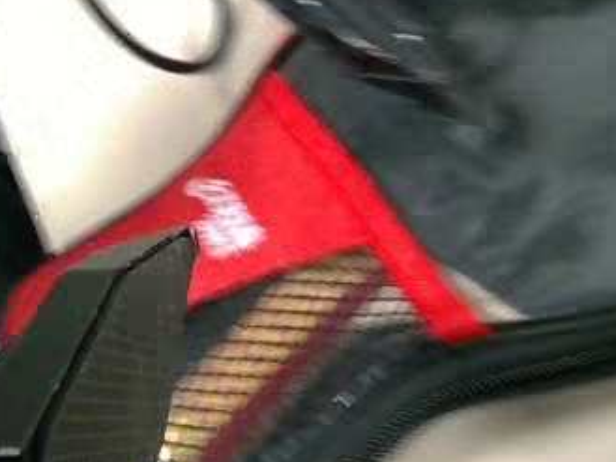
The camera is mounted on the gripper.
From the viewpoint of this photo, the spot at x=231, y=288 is 21.8 cm away.
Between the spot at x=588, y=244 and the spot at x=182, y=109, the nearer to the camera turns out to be the spot at x=588, y=244.
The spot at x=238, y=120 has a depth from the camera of 24.9 cm.
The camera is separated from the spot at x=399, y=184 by 21.4 cm.
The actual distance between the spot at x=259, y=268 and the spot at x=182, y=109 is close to 8.9 cm.
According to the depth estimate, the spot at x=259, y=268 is 21.8 cm from the camera.
